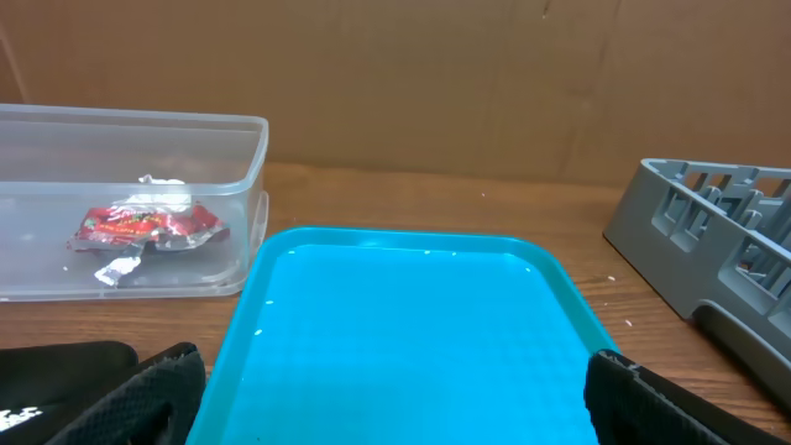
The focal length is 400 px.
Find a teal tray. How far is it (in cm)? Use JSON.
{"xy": [415, 338], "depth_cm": 32.7}
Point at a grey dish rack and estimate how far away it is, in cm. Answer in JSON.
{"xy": [698, 229], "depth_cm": 38.3}
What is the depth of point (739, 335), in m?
0.338
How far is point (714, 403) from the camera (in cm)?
30.5
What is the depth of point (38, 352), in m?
0.233
